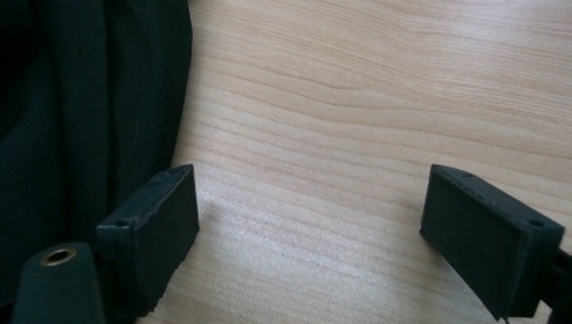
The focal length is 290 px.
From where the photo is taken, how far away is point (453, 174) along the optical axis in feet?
0.267

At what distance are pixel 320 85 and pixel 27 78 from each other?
0.411ft

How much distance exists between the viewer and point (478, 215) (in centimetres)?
7.0

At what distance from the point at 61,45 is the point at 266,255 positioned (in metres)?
0.136

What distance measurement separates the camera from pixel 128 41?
14.6 cm

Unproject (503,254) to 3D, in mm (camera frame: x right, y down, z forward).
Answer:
(48, 20, 64)

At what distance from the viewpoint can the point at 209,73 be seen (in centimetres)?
14.7

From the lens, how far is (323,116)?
0.133 meters

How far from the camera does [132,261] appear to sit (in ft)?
0.202

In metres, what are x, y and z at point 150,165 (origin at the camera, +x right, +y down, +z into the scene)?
(-0.046, 0.001, 0.100)

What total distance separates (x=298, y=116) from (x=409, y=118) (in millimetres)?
49

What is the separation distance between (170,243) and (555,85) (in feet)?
0.588

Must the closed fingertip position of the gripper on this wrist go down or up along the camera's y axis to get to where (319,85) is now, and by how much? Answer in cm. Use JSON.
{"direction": "up", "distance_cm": 4.3}

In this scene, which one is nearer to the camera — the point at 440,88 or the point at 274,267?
the point at 274,267

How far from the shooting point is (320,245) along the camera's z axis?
0.108 meters

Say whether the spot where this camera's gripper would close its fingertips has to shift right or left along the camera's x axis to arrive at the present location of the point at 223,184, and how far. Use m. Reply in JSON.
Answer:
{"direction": "left", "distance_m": 0.034}

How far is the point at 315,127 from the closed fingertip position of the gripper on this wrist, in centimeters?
2.9

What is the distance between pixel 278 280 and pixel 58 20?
0.162 m

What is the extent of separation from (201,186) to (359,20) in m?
0.123

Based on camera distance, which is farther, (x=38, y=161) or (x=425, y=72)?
(x=425, y=72)

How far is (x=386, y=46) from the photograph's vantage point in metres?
0.151

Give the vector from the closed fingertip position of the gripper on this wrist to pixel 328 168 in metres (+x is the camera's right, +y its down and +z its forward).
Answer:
(0.009, -0.004, 0.009)

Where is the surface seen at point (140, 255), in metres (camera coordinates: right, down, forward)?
(-0.031, 0.020, 0.062)

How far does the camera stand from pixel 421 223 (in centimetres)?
11.0
